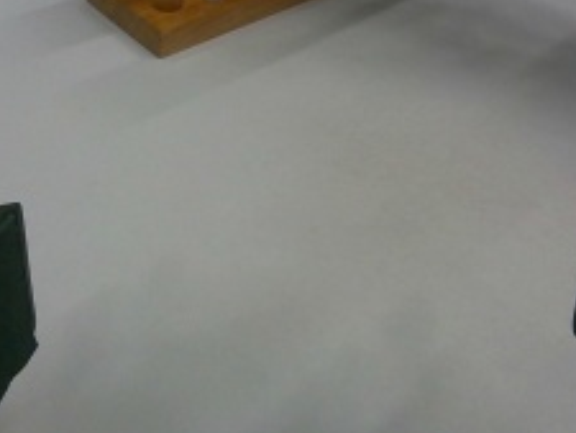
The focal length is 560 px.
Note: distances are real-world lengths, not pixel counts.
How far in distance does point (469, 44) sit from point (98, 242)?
0.745ft

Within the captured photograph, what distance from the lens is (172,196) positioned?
0.205m

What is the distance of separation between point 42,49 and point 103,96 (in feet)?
0.155

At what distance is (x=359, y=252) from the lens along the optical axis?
7.87 inches

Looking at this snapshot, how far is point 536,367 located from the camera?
0.179 m

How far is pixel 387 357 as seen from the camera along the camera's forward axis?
174 millimetres

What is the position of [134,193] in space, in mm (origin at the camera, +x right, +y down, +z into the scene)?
(-57, -9, 203)

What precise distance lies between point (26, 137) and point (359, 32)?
0.180 metres

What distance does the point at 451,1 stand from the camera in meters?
0.338

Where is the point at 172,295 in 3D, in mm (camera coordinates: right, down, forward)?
(-37, 25, 177)

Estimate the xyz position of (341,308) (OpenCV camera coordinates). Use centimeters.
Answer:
(1.7, 3.0, 18.3)

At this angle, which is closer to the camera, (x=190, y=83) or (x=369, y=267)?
(x=369, y=267)

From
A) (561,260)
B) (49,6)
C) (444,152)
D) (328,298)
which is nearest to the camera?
(328,298)

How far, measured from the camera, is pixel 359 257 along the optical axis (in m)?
0.198

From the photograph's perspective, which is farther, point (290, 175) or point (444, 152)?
point (444, 152)

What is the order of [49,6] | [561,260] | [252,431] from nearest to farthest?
[252,431] → [561,260] → [49,6]

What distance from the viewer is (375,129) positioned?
24.7 cm

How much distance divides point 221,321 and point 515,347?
9.4cm

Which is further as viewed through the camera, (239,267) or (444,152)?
(444,152)

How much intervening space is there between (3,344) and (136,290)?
99mm

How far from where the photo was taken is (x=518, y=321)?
0.190 meters

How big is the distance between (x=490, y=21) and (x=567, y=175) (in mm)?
127

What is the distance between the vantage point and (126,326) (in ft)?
0.550
